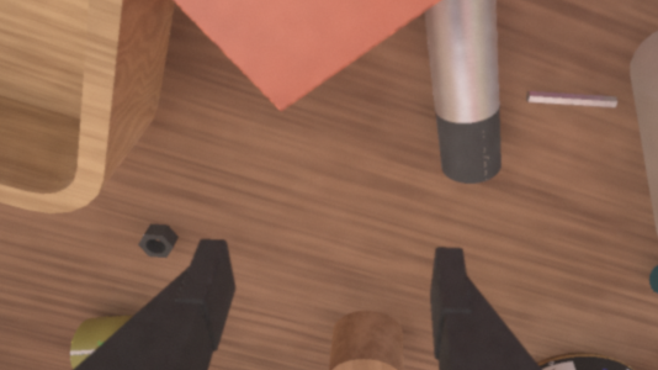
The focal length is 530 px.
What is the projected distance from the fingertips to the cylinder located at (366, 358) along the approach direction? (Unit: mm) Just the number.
52
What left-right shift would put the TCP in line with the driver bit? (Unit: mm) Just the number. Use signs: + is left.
-75
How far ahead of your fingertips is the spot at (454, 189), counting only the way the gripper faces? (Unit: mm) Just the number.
79
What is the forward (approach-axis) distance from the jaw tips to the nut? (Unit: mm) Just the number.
75
